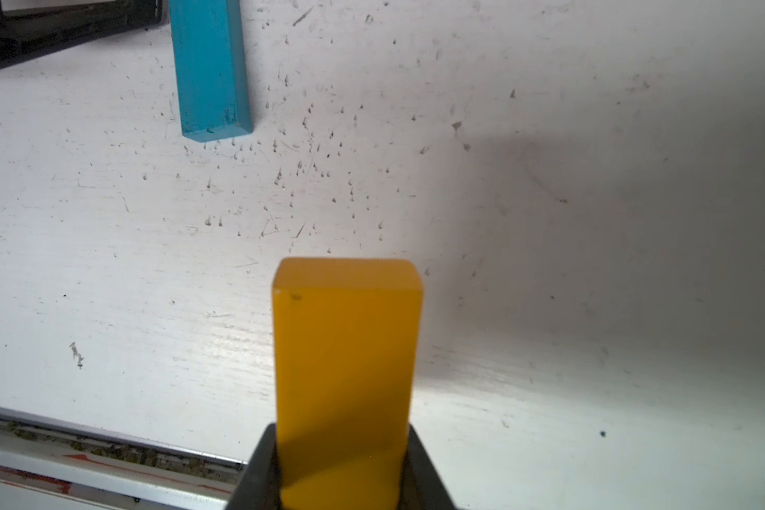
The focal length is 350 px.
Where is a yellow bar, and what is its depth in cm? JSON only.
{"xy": [347, 305], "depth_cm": 6.8}
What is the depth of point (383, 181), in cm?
16.2
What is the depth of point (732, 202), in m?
0.137
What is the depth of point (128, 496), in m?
0.198
